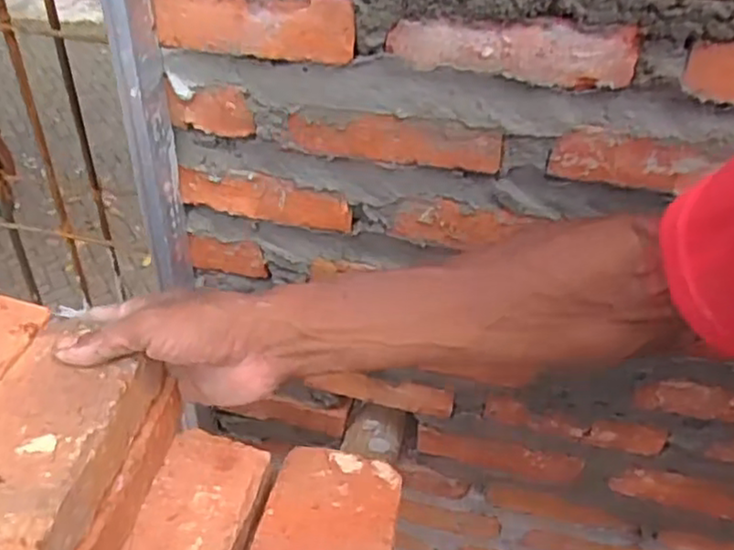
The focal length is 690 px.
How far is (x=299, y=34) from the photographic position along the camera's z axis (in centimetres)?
45.7

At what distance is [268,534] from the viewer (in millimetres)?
432

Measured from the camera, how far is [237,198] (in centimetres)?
54.9

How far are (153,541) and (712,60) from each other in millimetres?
438

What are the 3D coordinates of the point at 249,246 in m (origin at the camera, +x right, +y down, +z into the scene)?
(-0.101, -0.025, 0.583)

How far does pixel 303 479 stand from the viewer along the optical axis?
46.6 centimetres

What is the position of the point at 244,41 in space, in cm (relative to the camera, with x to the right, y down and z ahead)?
(-8.5, -16.1, 46.9)

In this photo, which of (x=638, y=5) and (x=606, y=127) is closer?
(x=638, y=5)

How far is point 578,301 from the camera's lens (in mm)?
400

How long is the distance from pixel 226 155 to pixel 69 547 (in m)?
0.297

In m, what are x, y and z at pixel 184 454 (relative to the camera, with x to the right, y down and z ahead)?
(-0.124, 0.121, 0.466)

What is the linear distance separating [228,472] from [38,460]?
0.135 metres

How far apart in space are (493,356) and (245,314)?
0.483 ft

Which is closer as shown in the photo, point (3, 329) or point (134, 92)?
point (3, 329)

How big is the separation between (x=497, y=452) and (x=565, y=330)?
1.004 feet

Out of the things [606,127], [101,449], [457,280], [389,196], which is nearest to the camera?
[101,449]

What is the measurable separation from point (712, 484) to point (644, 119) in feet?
1.200

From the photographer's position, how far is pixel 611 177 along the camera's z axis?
472 mm

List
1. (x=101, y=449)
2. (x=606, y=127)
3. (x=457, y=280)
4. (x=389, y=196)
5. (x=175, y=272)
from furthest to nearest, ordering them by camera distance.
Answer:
(x=175, y=272)
(x=389, y=196)
(x=606, y=127)
(x=457, y=280)
(x=101, y=449)

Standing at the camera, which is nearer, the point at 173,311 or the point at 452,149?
the point at 173,311

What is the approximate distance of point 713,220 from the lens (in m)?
0.322

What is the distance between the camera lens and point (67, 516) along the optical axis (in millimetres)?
344

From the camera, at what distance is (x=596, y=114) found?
1.476 ft
